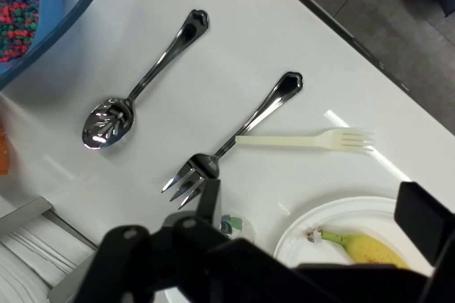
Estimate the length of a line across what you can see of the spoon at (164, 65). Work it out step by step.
Actual size ≈ 21.2 cm
Edge pixels: (85, 146), (209, 21)
Size in pixels = √((209 − 85)² + (146 − 21)²) = 176 px
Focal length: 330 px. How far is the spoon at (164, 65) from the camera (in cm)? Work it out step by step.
Depth = focal length × actual size / size in pixels = 330 × 21.2 / 176 = 39.8 cm
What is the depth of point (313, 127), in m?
0.36
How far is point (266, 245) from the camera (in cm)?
42.9
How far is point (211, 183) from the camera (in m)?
0.15
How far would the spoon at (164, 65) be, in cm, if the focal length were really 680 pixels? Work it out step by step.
Depth = focal length × actual size / size in pixels = 680 × 21.2 / 176 = 81.9 cm
